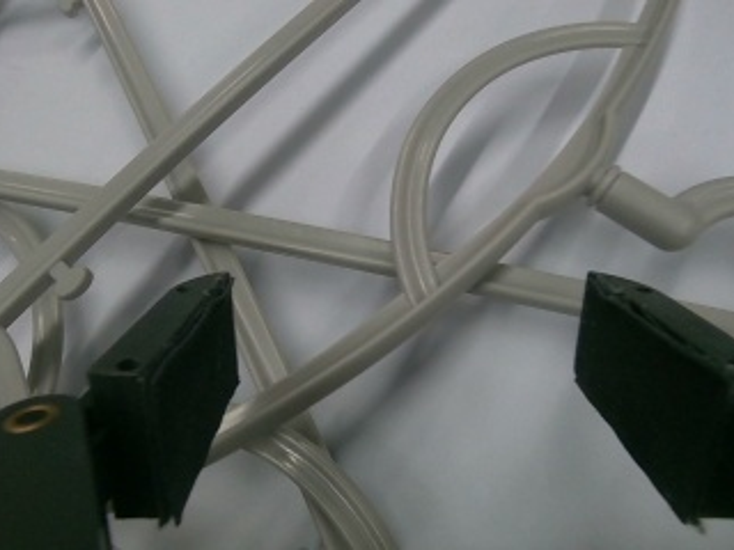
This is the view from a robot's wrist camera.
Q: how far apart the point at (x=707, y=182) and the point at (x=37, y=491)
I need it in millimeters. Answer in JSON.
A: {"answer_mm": 169}
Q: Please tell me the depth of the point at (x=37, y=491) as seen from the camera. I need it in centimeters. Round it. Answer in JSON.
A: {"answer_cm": 5}
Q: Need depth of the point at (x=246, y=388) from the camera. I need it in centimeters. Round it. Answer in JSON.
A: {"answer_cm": 15}
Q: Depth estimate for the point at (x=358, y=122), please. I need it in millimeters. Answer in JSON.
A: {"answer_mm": 181}
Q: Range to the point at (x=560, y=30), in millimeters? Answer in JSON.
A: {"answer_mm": 175}
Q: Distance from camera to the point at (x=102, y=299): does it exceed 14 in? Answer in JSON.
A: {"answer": false}
